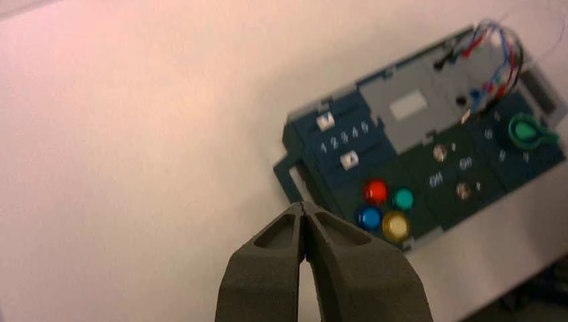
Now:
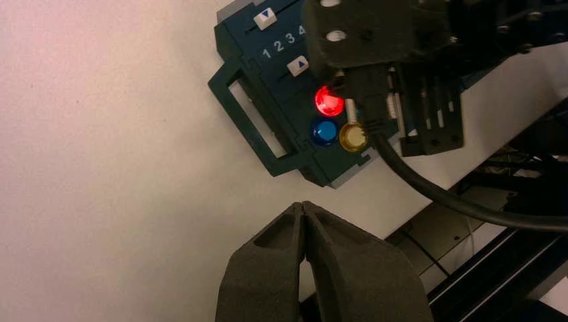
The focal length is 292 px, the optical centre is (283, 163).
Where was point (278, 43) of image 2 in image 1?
[334, 140]
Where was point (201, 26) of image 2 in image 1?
[271, 121]
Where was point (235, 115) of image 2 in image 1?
[292, 195]
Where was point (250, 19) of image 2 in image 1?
[314, 121]
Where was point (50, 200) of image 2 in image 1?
[124, 248]
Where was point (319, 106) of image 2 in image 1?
[366, 196]
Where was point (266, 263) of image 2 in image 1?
on the gripper
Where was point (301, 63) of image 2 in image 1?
[352, 158]
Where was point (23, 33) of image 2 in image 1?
[142, 117]
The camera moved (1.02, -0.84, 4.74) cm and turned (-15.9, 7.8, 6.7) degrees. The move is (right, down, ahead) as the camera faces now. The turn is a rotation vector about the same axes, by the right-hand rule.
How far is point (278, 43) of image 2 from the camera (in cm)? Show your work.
Same point in image 1: (334, 140)
Lens distortion: small
With the camera's turn undone = (334, 140) rotated by (15.9, -7.8, -6.7) degrees = (287, 52)
Shift in x = 287 - 278 = 9 px, too small to triangulate
Depth: about 29.4 cm
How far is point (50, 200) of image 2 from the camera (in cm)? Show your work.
Same point in image 1: (124, 248)
Lens distortion: small
With the camera's turn undone = (124, 248) rotated by (15.9, -7.8, -6.7) degrees = (85, 189)
Shift in x = 85 - 50 = 35 px
Pixels from centre = 85 - 283 = -198 px
Depth = (focal length * move right - pixels from centre * move ahead) / shift = (292 * 1.02 - (-198) * 4.74) / 35 = (297.84 - (-938.52)) / 35 = 1236.36 / 35 = 35.3 cm
